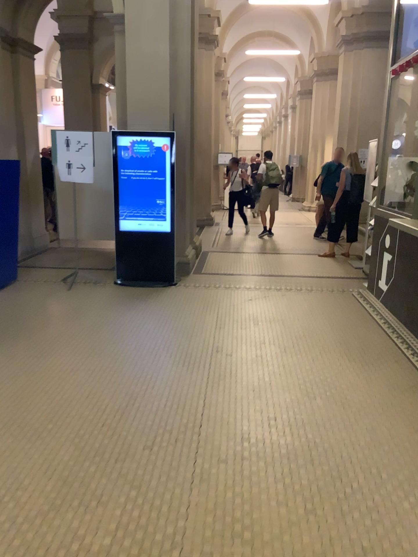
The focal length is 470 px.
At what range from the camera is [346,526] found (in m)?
1.91

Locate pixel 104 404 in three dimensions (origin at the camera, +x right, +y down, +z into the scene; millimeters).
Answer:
(-631, 806, 2832)

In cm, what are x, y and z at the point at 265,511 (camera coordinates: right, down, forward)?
(25, 102, 199)

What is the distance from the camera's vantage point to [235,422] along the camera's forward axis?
2668mm

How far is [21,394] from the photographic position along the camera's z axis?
2939 mm

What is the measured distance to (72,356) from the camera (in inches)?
137

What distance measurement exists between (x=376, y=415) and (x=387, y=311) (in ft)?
6.23

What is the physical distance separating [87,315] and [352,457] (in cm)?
276

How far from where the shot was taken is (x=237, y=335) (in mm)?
3951

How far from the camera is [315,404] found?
287cm

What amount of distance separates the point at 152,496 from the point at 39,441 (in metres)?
0.75

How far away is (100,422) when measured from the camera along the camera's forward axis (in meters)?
2.64

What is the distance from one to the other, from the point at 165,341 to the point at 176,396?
89cm

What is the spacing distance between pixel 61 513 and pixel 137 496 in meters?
0.32

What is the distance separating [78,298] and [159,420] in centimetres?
245

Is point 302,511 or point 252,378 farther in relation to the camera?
point 252,378

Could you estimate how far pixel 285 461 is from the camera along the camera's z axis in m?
2.33

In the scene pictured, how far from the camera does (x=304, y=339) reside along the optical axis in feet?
12.8

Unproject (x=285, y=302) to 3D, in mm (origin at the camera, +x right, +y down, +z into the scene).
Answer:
(785, 306, 4738)
